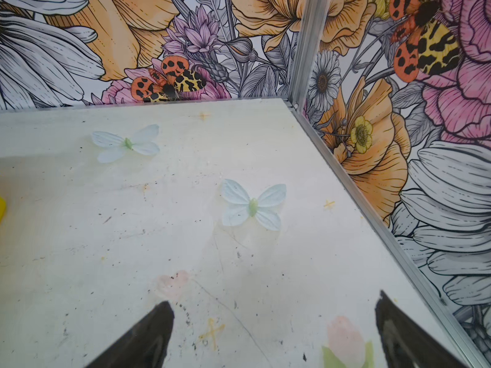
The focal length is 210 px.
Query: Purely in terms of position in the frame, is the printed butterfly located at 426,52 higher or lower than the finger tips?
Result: higher
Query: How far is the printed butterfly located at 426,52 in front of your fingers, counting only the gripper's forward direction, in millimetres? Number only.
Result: 258
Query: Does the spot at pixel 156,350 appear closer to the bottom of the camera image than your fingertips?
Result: yes
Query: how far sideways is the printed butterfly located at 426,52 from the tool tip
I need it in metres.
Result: right 0.205
